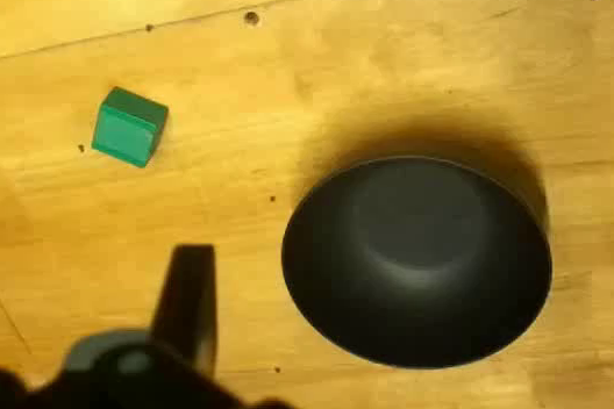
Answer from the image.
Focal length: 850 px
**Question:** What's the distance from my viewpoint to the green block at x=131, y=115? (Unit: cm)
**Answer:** 58.5 cm from the camera.

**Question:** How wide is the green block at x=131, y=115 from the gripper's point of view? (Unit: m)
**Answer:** Something like 0.045 m.

